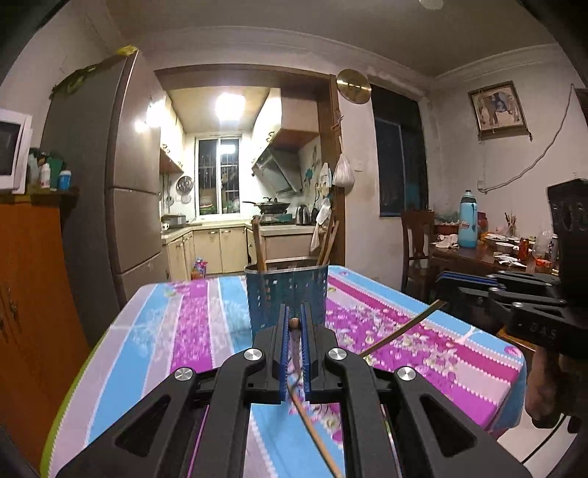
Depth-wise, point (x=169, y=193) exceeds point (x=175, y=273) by 131.6 cm.
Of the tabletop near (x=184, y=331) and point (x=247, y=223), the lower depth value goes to the tabletop near (x=184, y=331).
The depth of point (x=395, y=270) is 197.4 cm.
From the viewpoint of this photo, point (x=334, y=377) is 7.1 cm away.
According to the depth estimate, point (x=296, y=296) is 37.6 cm from the camera.
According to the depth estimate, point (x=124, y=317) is 43.5 cm from the camera.
